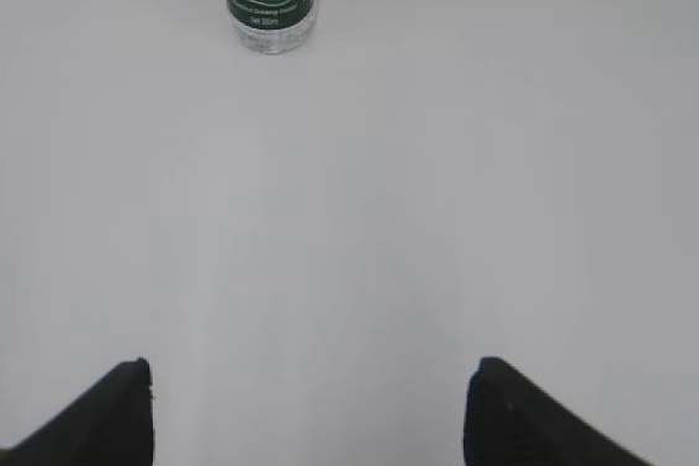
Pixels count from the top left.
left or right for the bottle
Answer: left
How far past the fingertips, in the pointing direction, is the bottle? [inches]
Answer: ~11.9 inches
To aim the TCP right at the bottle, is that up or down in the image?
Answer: up
